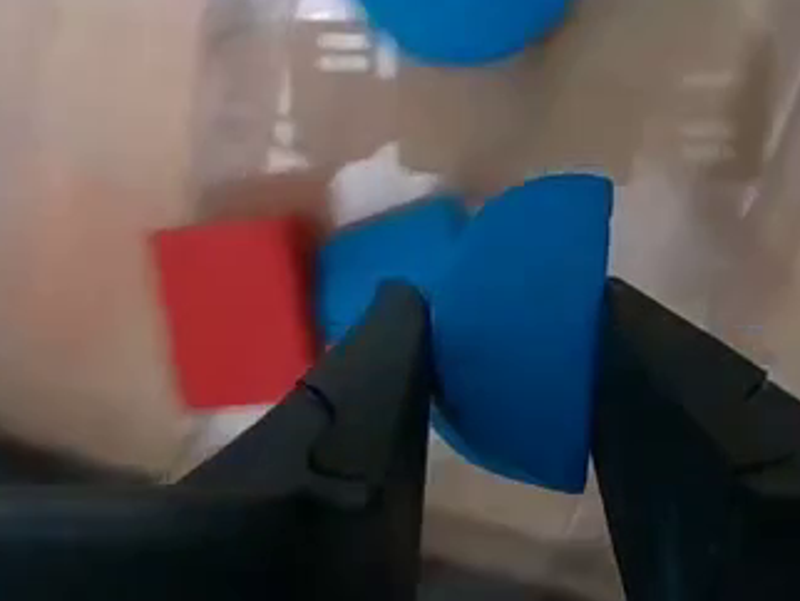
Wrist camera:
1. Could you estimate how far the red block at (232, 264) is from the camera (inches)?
6.0 inches
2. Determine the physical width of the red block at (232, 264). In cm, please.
2.8 centimetres
